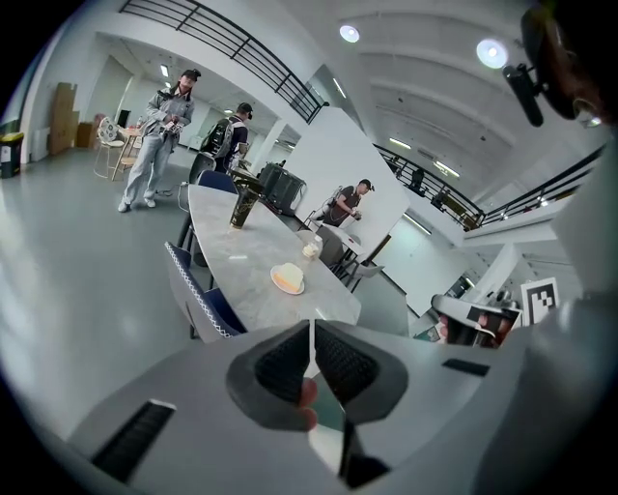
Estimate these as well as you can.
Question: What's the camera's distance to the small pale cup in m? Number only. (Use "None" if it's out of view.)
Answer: 0.80

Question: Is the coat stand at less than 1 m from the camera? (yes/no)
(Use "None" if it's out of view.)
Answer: None

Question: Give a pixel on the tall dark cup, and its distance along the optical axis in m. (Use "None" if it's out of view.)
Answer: (242, 206), 0.59 m

